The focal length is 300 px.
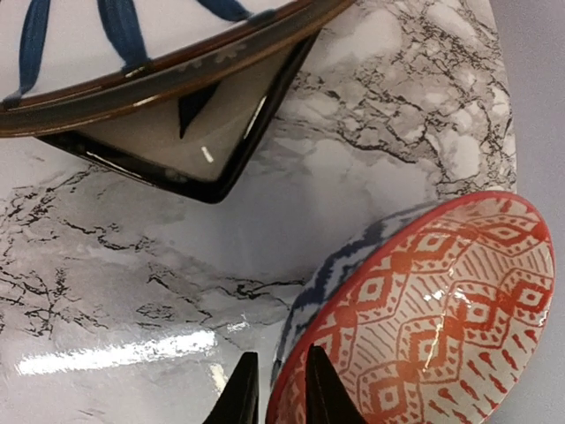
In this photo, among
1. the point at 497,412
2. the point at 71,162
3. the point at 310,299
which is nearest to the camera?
the point at 310,299

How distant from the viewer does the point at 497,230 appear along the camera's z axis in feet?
0.280

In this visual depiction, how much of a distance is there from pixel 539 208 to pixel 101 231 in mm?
239

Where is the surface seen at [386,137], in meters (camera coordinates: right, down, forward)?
(0.044, -0.029, 0.114)

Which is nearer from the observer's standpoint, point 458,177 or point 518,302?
point 518,302

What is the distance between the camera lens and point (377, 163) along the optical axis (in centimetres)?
11.5

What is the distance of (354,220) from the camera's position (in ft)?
0.383

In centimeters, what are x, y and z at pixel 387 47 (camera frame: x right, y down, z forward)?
(4.6, -6.7, 10.7)

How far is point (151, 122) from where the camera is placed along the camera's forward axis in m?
0.077

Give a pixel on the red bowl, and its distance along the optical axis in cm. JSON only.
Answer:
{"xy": [425, 318], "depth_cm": 12.1}

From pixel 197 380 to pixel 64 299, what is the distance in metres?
0.065

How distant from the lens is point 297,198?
0.110 metres

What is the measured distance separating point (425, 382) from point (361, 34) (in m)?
0.153

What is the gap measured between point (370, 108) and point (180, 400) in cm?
14.8

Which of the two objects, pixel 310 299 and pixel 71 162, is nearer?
pixel 310 299

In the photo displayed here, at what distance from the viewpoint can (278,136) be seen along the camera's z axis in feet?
0.341

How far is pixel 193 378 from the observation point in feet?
0.373

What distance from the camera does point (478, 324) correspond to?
110 mm
